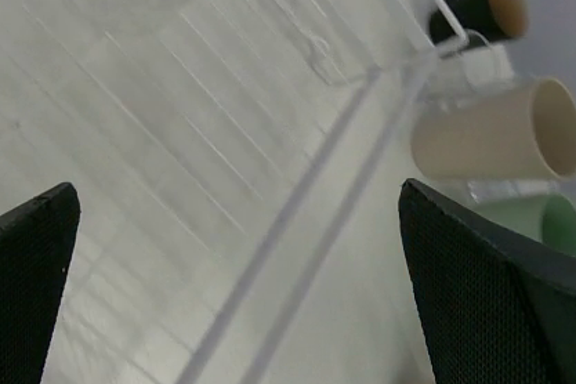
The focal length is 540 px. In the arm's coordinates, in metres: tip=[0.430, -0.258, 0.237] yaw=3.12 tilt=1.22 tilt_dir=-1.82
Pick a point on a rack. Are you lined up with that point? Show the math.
Rack: pixel (221, 140)
Where the gripper would land if lowered straight down: (44, 239)
Offset right in the image ≈ 0.123 m
Offset up in the image ≈ 0.080 m
Image right, in the arm's axes = (cos(yaw), sin(yaw)) = (cos(3.12), sin(3.12)) = (-1.000, 0.022)
Image up, in the arm's axes = (-sin(yaw), cos(yaw)) = (-0.022, -1.000)
Move = offset right × image right + offset up × image up = 0.123 × (-1.000, 0.022) + 0.080 × (-0.022, -1.000) = (-0.125, -0.077) m
New position = tip + move = (0.430, -0.258) + (-0.125, -0.077) = (0.305, -0.335) m
Distance to move = √((-0.125)² + (-0.077)²) = 0.147 m
Lined up (within 0.02 m)? 0.147 ≥ 0.02, so no
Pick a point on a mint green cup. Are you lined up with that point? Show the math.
Mint green cup: pixel (546, 218)
Where the gripper would land if lowered straight down: (44, 239)
Offset right in the image ≈ 0.405 m
Offset up in the image ≈ 0.027 m
Image right, in the arm's axes = (cos(yaw), sin(yaw)) = (cos(3.12), sin(3.12)) = (-1.000, 0.022)
Image up, in the arm's axes = (-sin(yaw), cos(yaw)) = (-0.022, -1.000)
Move = offset right × image right + offset up × image up = 0.405 × (-1.000, 0.022) + 0.027 × (-0.022, -1.000) = (-0.406, -0.018) m
New position = tip + move = (0.430, -0.258) + (-0.406, -0.018) = (0.024, -0.276) m
Distance to move = √((-0.406)² + (-0.018)²) = 0.406 m
Lined up (within 0.02 m)? 0.406 ≥ 0.02, so no
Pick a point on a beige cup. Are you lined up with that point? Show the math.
Beige cup: pixel (522, 133)
Where the gripper would land if lowered straight down: (44, 239)
Offset right in the image ≈ 0.329 m
Offset up in the image ≈ 0.087 m
Image right, in the arm's axes = (cos(yaw), sin(yaw)) = (cos(3.12), sin(3.12)) = (-1.000, 0.022)
Image up, in the arm's axes = (-sin(yaw), cos(yaw)) = (-0.022, -1.000)
Move = offset right × image right + offset up × image up = 0.329 × (-1.000, 0.022) + 0.087 × (-0.022, -1.000) = (-0.331, -0.080) m
New position = tip + move = (0.430, -0.258) + (-0.331, -0.080) = (0.099, -0.338) m
Distance to move = √((-0.331)² + (-0.080)²) = 0.341 m
Lined up (within 0.02 m)? 0.341 ≥ 0.02, so no
